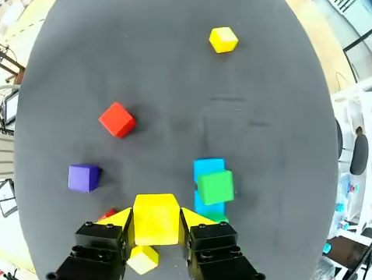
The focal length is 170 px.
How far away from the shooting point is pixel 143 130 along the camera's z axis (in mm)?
206

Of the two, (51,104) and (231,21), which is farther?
(231,21)

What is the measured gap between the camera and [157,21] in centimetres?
22.8

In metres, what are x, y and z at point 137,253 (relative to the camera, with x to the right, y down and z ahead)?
(-0.056, 0.140, 0.163)

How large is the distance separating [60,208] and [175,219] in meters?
0.200

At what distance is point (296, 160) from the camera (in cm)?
23.6

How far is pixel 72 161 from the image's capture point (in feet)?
0.616

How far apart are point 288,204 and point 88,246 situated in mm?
290

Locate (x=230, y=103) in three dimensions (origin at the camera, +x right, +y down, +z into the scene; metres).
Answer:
(0.065, -0.053, 0.227)

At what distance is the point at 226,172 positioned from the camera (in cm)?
15.5

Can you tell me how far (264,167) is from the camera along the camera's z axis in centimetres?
22.5

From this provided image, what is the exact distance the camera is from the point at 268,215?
219 millimetres

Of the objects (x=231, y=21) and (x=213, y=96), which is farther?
(x=231, y=21)

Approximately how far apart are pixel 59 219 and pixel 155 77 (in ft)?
0.851

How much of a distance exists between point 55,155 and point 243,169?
0.274m

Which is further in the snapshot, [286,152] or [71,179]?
[286,152]

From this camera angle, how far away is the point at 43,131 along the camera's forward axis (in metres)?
0.184

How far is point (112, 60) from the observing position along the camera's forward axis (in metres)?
0.211

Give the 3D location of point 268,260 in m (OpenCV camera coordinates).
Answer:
(0.161, 0.210, 0.213)

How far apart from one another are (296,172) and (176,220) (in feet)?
0.793

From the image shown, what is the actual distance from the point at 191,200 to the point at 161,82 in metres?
0.164
